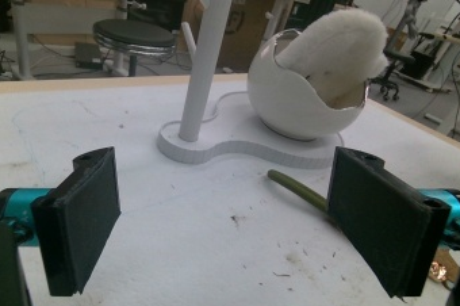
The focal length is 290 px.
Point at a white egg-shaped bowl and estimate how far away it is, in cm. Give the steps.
Position in the image: (291, 110)
Opposite edges: (254, 58), (347, 126)
Apparent size = sqrt((347 - 254)**2 + (126 - 58)**2) = 115 px
Physical size ~ 12.4 cm
Distance = focal length * physical size / apparent size = 290 * 12.4 / 115 = 31.3 cm
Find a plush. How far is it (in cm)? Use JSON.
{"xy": [333, 54], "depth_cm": 28.1}
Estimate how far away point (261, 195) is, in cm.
26.6
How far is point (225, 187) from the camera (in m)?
0.26
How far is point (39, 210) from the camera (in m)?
0.07
